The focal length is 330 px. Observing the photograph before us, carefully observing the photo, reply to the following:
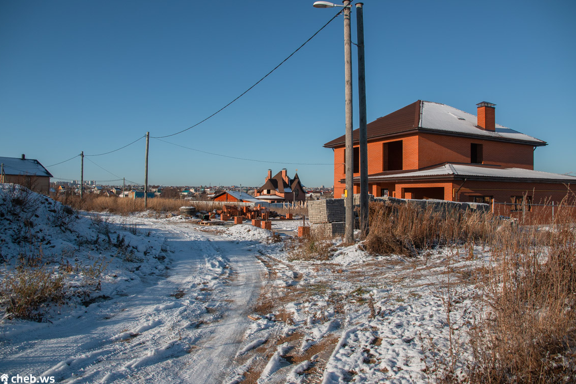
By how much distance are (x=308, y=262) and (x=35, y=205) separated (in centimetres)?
729

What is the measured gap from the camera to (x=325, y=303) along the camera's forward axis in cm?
520

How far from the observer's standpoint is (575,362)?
246 cm

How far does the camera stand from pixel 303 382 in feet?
10.0

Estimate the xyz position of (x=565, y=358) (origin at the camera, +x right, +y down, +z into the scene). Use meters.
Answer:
(2.21, 1.33, 2.59)

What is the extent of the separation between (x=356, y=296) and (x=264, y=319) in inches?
63.7

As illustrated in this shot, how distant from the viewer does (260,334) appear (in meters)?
4.21

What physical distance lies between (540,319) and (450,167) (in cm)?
1897

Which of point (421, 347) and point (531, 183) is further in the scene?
point (531, 183)

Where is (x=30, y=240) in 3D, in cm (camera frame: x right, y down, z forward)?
(-566, 107, 733)

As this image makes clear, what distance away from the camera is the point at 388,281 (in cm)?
620

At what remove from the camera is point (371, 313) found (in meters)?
4.50

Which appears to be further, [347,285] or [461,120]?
[461,120]

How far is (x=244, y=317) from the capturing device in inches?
191

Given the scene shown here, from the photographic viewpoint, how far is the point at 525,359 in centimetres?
245

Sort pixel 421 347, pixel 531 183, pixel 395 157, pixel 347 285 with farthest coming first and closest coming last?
pixel 395 157, pixel 531 183, pixel 347 285, pixel 421 347

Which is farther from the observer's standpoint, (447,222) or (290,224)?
(290,224)

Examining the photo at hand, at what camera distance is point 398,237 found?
8.96 metres

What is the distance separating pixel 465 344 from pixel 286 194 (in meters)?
64.5

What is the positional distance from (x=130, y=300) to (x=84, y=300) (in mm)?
673

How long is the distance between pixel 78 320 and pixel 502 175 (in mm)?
21993

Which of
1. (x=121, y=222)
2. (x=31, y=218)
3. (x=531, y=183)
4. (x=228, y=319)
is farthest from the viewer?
(x=531, y=183)

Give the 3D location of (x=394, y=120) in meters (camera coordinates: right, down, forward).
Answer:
(7.69, -5.16, 23.76)
